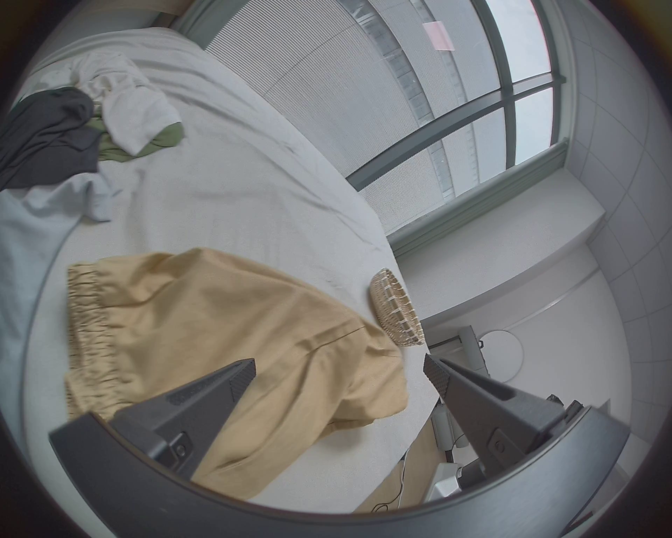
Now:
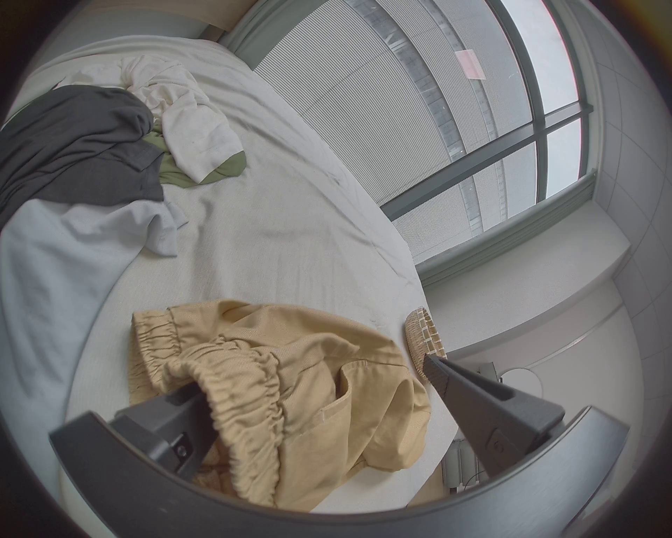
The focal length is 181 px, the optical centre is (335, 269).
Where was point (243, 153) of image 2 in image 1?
[179, 124]
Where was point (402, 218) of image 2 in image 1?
[370, 186]
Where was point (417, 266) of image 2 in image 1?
[389, 236]
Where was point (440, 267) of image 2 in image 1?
[412, 236]
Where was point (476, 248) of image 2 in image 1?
[447, 215]
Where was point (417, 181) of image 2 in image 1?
[382, 149]
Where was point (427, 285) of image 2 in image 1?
[400, 255]
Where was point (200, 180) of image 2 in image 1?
[135, 152]
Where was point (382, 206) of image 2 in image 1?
[348, 176]
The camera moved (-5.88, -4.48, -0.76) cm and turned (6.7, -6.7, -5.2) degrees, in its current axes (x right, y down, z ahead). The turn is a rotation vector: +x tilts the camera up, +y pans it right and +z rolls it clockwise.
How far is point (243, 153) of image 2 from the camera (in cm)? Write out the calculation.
Same point in image 1: (179, 124)
Lens distortion: too large to triangulate
Depth by eye ≈ 25.9 cm
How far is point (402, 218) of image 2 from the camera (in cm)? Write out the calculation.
Same point in image 1: (370, 186)
Lens distortion: small
With the camera's turn undone = (370, 186) rotated by (-6.7, 6.7, 5.2) degrees = (397, 213)
Disparity in x = 397 - 402 = -5 px, too small to triangulate
Depth by eye ≈ 140.0 cm
